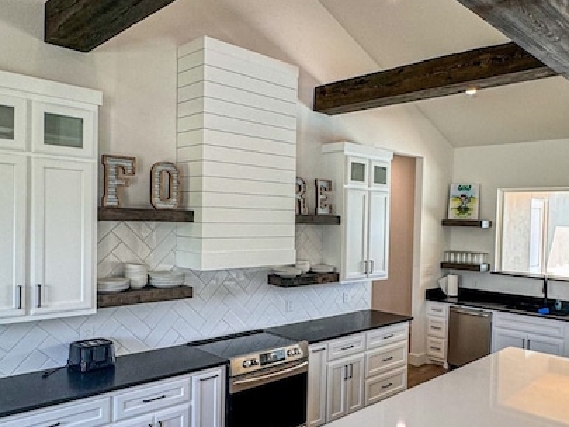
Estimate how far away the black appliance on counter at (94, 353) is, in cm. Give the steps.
Edge pixels: (67, 359), (115, 351)
True span ~ 29.0 cm
Span in pixels = sqrt((115 - 67)**2 + (359 - 351)**2) = 49 px
Focal length ~ 500 px
Distance from the camera = focal length * true span / span in pixels = 500 * 29.0 / 49 = 295.9 cm
